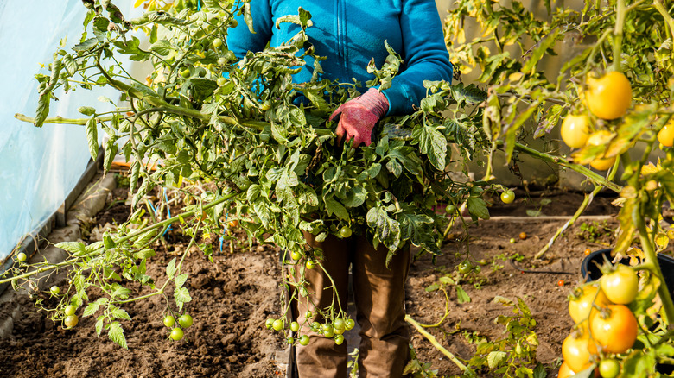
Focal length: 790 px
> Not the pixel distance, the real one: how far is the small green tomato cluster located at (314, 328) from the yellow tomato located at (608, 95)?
992 mm
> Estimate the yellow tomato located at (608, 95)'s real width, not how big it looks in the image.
57 mm
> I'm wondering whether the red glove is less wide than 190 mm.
yes
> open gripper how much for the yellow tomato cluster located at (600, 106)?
100 mm
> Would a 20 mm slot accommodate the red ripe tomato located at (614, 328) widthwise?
no
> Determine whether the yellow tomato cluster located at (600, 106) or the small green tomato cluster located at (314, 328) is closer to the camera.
the yellow tomato cluster
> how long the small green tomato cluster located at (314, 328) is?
185 mm
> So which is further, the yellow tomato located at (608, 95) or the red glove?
the red glove
